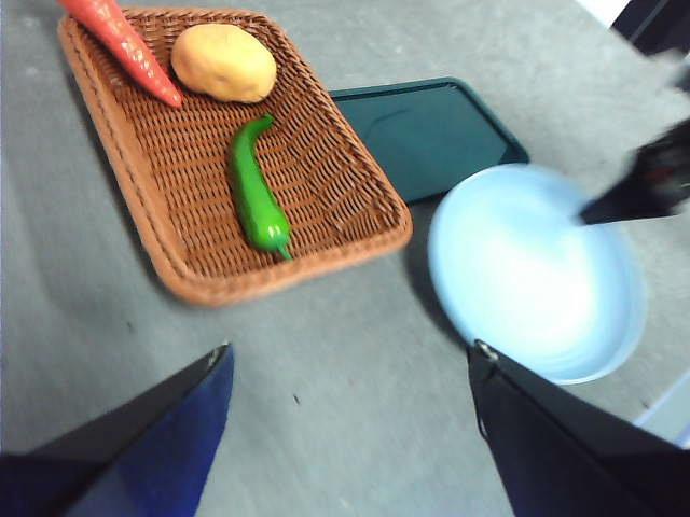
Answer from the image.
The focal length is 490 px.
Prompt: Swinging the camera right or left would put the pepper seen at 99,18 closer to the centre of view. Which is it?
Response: left

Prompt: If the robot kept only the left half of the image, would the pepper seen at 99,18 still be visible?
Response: yes

